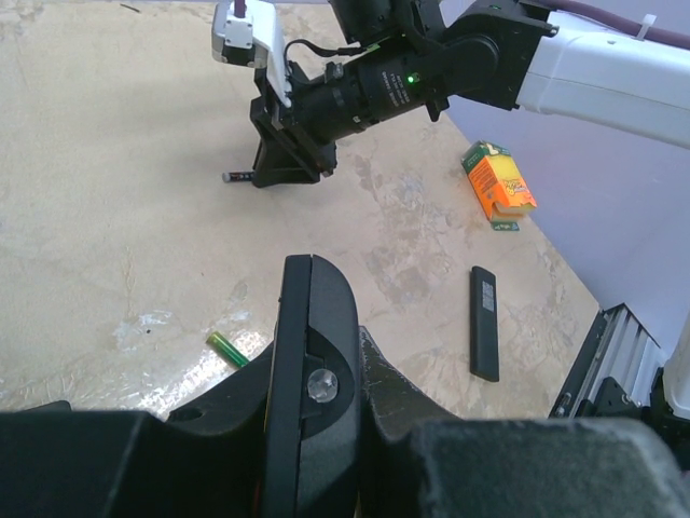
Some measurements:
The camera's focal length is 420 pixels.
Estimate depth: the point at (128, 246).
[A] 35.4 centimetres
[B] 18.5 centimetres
[A] 35.4 centimetres
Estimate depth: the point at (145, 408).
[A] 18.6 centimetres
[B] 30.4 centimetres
[B] 30.4 centimetres
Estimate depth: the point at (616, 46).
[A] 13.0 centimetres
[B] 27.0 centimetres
[B] 27.0 centimetres
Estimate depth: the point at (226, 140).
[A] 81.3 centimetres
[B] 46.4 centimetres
[B] 46.4 centimetres
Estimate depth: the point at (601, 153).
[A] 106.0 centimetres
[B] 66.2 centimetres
[B] 66.2 centimetres
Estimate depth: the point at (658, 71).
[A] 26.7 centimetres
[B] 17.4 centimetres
[A] 26.7 centimetres
